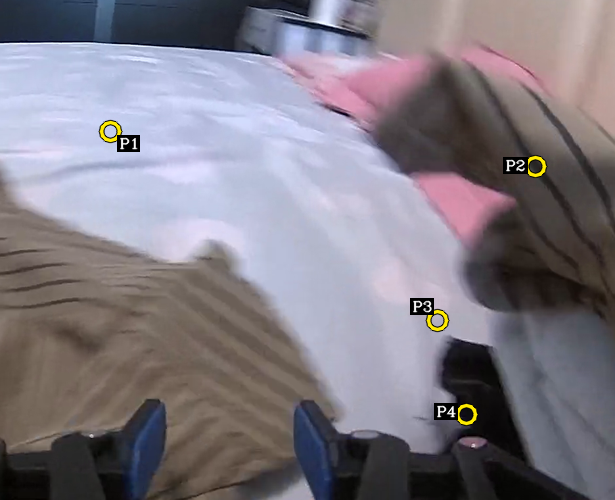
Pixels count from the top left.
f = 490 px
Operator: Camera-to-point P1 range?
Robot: ~55.3cm
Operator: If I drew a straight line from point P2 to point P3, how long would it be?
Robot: ~28.2cm
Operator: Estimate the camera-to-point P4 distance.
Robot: ~24.8cm
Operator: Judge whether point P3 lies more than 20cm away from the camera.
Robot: yes
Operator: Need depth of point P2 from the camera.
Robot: ~13.4cm
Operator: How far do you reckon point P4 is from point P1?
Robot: ~50.2cm
